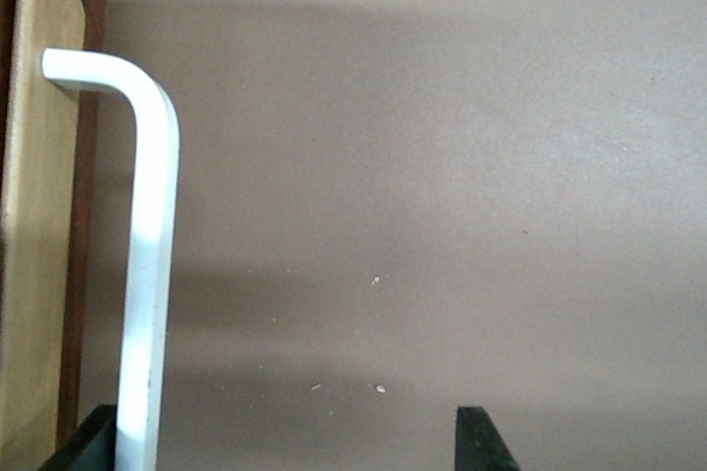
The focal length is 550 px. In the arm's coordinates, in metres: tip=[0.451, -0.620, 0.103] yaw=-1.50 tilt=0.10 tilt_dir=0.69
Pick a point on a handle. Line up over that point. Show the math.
Handle: pixel (146, 308)
Going straight down, the gripper lands at: (321, 349)
Offset right in the image ≈ -0.030 m
Offset up in the image ≈ 0.043 m
Image right, in the arm's axes = (cos(yaw), sin(yaw)) = (cos(-1.50), sin(-1.50)) = (0.071, -0.997)
Image up, in the arm's axes = (-sin(yaw), cos(yaw)) = (0.997, 0.071)
Move = offset right × image right + offset up × image up = -0.030 × (0.071, -0.997) + 0.043 × (0.997, 0.071) = (0.041, 0.033) m
New position = tip + move = (0.451, -0.620) + (0.041, 0.033) = (0.492, -0.587) m
Distance to move = √(0.041² + 0.033²) = 0.053 m
Lined up before moving (within 0.02 m)? 0.053 ≥ 0.02, so no
